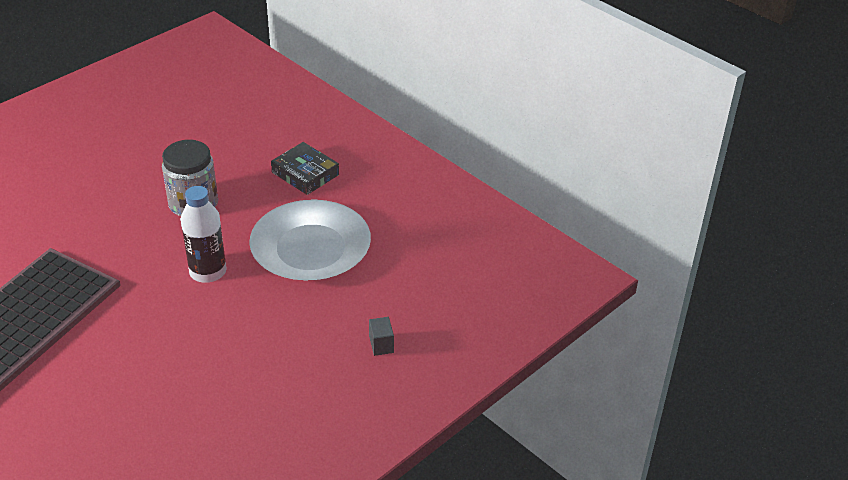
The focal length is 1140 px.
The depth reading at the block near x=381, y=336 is 150 cm.
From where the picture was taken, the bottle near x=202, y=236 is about 156 cm away.
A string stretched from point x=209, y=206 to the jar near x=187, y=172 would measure 13 cm.
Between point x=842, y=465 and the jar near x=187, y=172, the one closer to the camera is the jar near x=187, y=172.
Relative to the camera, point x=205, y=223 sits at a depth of 155 cm.
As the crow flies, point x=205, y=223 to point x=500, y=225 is 44 cm.
